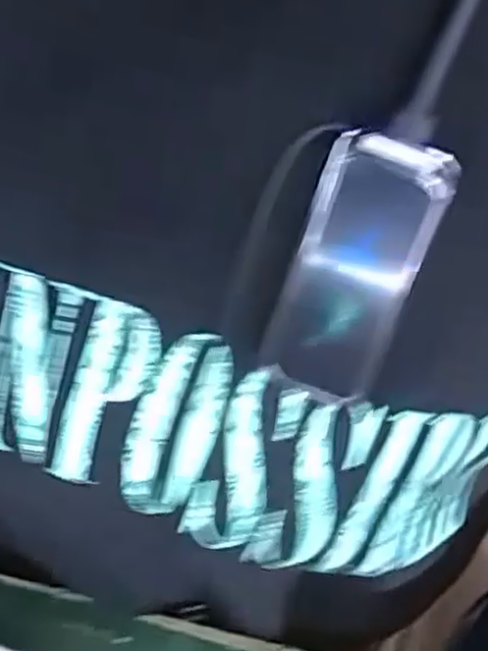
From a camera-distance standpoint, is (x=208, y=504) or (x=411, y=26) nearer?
(x=411, y=26)

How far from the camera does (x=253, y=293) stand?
0.178 metres

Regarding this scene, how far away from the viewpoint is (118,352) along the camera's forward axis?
0.647 ft

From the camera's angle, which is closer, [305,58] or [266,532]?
[305,58]

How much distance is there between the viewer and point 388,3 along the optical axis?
0.154m

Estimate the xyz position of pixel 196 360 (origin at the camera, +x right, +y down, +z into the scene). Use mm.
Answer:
(-12, 9, 194)

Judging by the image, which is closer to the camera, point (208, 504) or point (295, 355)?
point (295, 355)

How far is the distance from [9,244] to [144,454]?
0.220ft

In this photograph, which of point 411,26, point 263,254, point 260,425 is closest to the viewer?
point 411,26

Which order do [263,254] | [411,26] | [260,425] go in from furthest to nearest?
[260,425] > [263,254] > [411,26]

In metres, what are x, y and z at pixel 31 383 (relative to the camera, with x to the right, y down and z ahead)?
(-0.059, 0.016, 0.206)

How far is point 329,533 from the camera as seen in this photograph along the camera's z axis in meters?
0.204

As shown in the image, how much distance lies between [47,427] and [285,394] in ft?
0.233

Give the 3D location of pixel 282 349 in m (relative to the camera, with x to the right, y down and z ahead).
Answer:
(0.010, 0.006, 0.177)

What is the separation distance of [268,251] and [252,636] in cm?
21.3

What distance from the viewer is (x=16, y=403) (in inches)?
8.21

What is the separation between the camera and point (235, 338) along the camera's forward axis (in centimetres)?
18.6

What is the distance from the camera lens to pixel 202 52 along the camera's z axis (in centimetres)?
16.4

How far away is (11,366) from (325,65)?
4.57 inches

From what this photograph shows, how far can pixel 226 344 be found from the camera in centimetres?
18.9

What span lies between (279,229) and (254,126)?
24 mm

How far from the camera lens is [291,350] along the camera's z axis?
177 mm

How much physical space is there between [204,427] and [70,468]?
4.6 centimetres
